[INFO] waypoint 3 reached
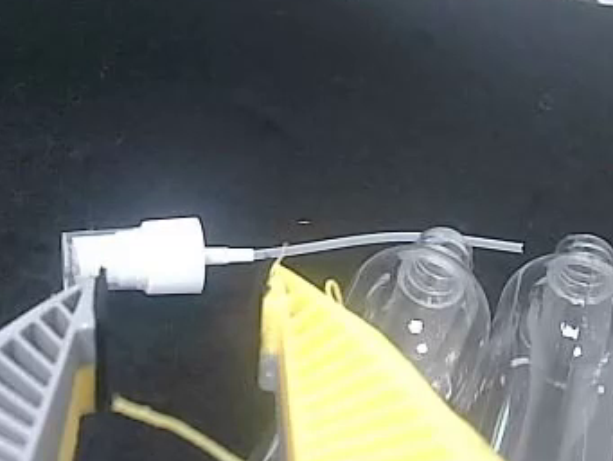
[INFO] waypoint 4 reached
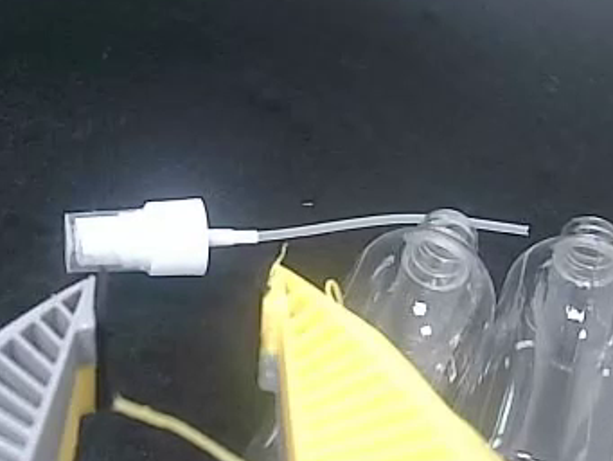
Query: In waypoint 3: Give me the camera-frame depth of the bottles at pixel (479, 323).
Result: 240 mm
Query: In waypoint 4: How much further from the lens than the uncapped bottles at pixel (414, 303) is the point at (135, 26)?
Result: 101 mm
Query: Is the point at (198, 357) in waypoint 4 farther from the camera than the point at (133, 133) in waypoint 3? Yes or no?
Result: No
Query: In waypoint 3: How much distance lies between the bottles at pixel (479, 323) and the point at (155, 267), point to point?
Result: 94 mm
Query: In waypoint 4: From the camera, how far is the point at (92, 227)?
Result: 245 mm
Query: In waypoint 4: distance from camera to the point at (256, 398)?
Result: 237 mm
